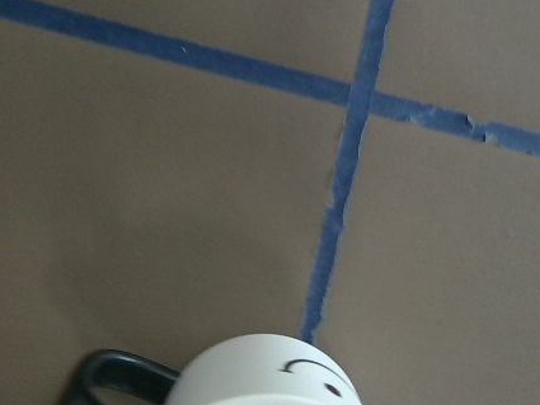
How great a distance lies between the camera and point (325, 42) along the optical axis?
0.808 ft

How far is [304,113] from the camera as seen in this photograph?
0.815 feet

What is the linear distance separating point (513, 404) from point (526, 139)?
122mm

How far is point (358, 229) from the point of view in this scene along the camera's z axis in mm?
252

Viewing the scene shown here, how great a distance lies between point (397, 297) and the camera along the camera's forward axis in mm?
255

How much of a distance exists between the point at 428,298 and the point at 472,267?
24mm

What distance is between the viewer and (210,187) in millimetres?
250

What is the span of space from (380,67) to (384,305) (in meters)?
0.102

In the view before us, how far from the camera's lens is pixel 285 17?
0.245 meters

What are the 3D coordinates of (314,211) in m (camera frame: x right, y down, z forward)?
(0.019, 0.004, 0.251)

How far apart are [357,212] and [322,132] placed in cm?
3.7

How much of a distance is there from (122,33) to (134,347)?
0.423 feet

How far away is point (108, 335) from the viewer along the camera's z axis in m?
0.254

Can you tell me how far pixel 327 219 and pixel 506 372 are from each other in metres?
0.110

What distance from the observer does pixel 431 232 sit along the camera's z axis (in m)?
0.253

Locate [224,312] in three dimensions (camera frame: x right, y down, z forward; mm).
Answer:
(-20, 48, 254)

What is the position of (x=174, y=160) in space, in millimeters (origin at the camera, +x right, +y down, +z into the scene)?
(-39, -17, 249)

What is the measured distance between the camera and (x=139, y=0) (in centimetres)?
24.4
